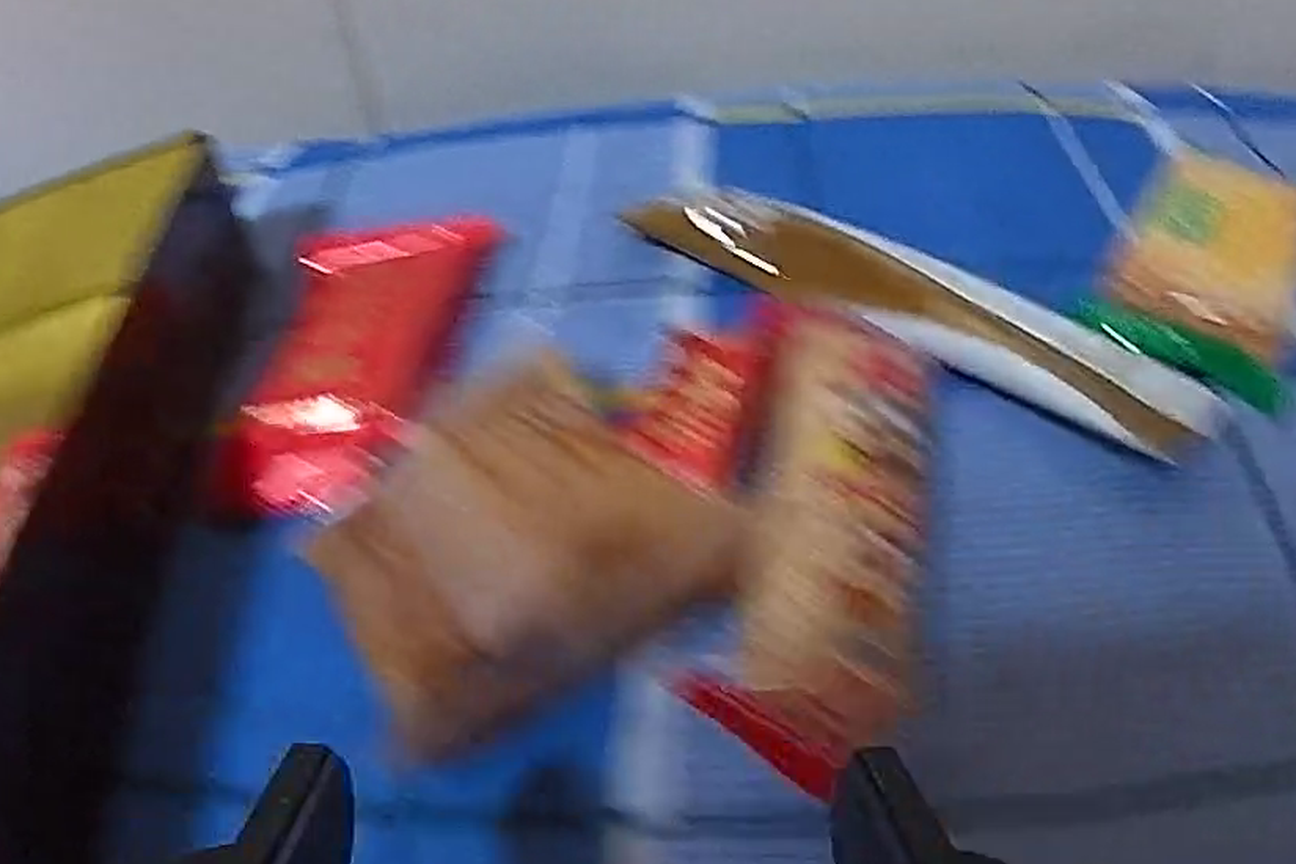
(1) Towing the brown packet at pixel x=520, y=549 and the red packet at pixel x=380, y=308 away from the lens together, is the red packet at pixel x=380, y=308 the trailing one?
Solution: no
(2) Ignoring the half of the frame that the red packet at pixel x=380, y=308 is in, which half remains to look at, right or left?
Solution: right
(3) A curtain is raised over the photo from its bottom edge. Which of the red packet at pixel x=380, y=308 or the brown packet at pixel x=520, y=549 gets covered first?
Solution: the brown packet
